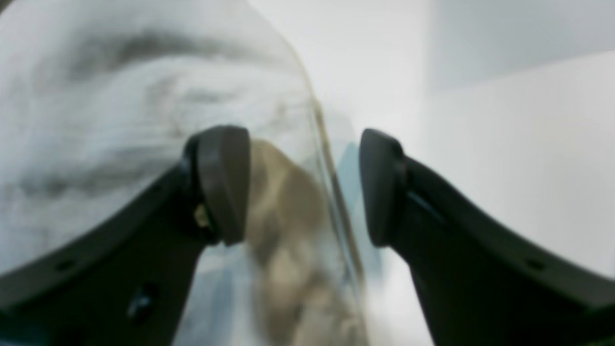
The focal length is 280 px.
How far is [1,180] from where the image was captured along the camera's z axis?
123 millimetres

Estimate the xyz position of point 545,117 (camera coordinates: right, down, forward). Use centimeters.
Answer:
(10.4, -2.4, 12.3)

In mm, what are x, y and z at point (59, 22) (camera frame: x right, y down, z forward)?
(-114, -69, 124)

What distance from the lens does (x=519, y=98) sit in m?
0.123

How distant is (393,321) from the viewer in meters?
0.120

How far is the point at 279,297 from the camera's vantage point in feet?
0.391

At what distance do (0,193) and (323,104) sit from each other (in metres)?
0.152

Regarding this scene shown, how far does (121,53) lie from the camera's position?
0.411 feet

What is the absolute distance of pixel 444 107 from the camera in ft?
0.404

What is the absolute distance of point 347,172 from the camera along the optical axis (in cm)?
12.1

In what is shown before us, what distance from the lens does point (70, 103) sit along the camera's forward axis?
0.407 ft

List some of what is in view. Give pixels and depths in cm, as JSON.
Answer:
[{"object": "t-shirt", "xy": [103, 102], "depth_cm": 12.4}]

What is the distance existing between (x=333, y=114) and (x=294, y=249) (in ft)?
0.199

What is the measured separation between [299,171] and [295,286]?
0.049 m

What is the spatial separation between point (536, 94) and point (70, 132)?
208mm
